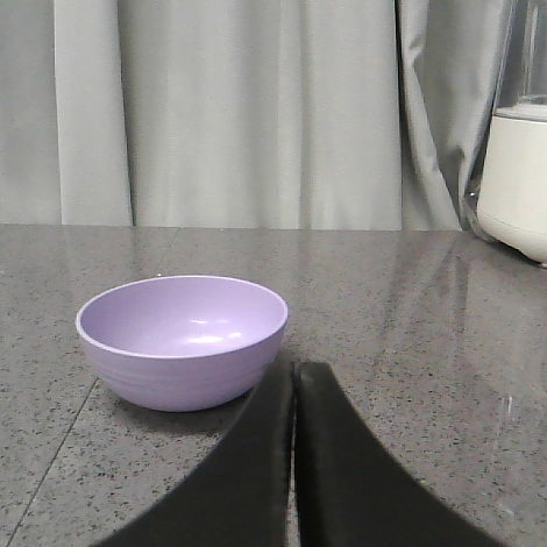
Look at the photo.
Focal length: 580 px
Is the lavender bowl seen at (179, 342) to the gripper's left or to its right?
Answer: left
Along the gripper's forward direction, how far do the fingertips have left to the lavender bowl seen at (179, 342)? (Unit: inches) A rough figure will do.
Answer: 11
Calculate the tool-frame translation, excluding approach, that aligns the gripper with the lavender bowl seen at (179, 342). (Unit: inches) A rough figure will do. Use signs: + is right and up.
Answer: (-3, -5)
